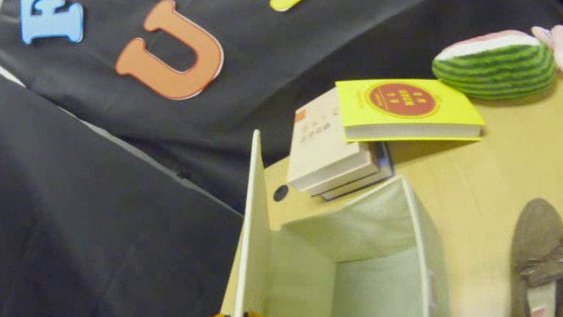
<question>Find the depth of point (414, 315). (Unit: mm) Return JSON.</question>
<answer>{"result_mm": 288}</answer>
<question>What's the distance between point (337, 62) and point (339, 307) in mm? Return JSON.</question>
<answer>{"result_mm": 648}</answer>
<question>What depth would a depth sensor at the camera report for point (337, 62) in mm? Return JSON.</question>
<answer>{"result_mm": 700}</answer>
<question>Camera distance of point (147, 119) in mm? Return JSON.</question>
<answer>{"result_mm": 891}</answer>
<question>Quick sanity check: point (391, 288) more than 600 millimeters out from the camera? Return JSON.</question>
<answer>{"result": false}</answer>
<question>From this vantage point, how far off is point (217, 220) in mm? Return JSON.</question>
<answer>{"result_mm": 1038}</answer>
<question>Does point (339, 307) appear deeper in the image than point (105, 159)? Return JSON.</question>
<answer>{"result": false}</answer>
